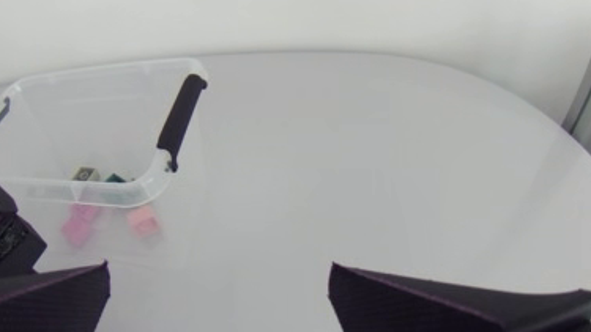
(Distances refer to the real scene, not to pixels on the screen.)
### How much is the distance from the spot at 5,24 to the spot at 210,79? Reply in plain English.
It comes to 54.5 centimetres.

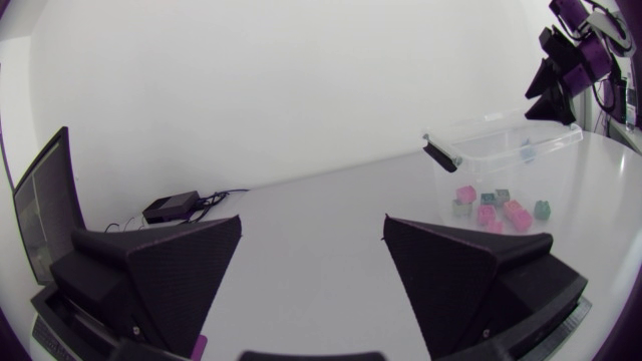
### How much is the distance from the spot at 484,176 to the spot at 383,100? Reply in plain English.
It comes to 48.4 centimetres.

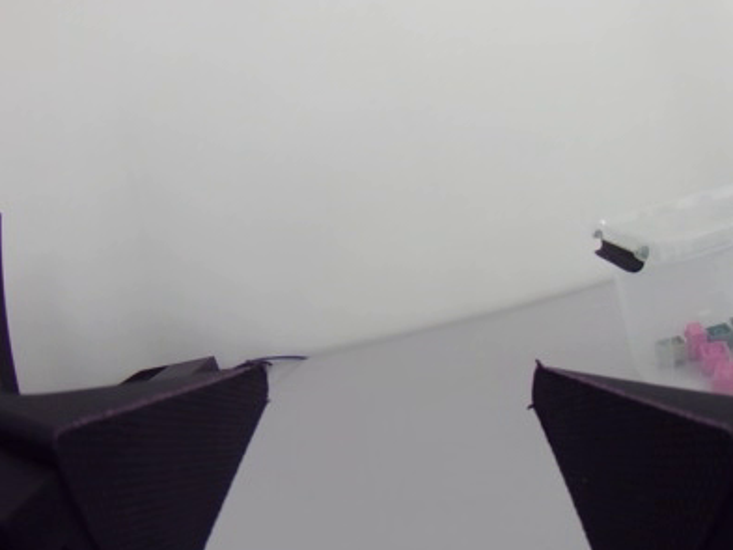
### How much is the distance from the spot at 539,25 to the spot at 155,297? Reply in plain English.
It comes to 100.1 centimetres.

